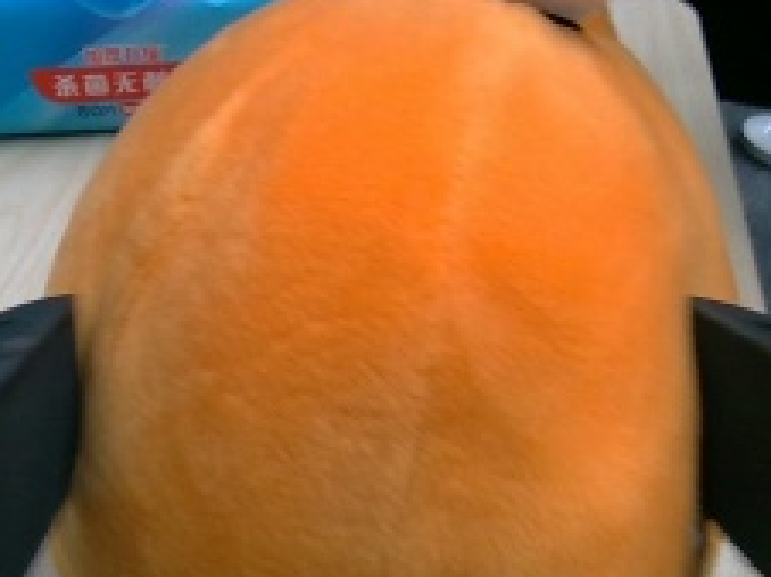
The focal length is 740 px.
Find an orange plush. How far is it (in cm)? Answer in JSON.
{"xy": [394, 244], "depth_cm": 7.5}
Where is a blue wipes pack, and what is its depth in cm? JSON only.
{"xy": [11, 1], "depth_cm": 22.9}
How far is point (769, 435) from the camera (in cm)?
7.8
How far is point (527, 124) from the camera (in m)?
0.082
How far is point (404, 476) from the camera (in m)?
0.071
